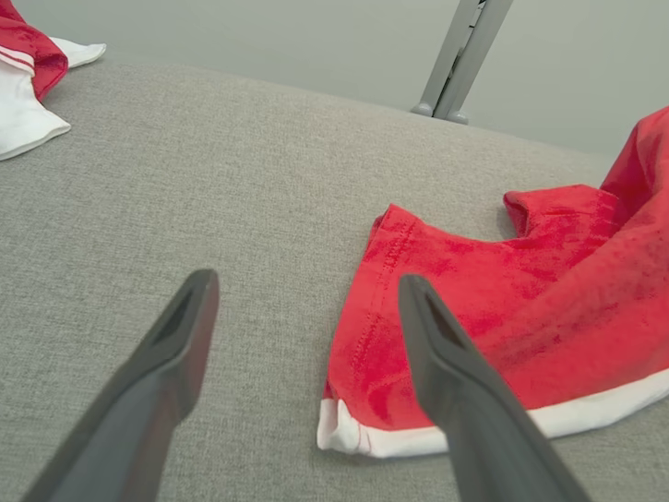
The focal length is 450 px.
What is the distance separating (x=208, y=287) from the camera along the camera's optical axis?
92mm

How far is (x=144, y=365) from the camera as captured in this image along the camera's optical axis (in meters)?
0.07

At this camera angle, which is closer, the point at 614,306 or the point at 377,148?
the point at 614,306

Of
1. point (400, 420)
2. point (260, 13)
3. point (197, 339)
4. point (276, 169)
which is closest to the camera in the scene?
point (197, 339)

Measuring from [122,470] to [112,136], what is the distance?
0.899 ft

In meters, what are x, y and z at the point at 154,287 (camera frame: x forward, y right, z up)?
(0.206, -0.085, -0.017)

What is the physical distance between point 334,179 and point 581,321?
0.551 ft

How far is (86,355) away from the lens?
0.17m

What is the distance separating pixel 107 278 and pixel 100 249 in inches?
0.77

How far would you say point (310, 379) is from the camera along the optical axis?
196 millimetres

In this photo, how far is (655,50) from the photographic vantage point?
2.583 feet

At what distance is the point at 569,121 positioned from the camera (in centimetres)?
86.8

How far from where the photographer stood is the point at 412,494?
0.18 m

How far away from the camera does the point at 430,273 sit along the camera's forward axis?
9.74 inches

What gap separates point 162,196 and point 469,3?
2.208 feet

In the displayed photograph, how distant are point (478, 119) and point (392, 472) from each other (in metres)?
0.79

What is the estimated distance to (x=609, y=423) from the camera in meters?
0.22

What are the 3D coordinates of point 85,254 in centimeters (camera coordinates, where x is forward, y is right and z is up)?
(20.9, -12.2, -0.1)

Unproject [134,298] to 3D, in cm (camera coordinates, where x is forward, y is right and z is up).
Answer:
(19.9, -9.3, -2.2)

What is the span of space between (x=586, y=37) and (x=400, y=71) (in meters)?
0.30

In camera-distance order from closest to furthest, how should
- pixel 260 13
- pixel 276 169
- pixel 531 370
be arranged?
1. pixel 531 370
2. pixel 276 169
3. pixel 260 13

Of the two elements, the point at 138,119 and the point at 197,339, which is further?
the point at 138,119

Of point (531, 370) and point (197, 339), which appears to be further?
point (531, 370)
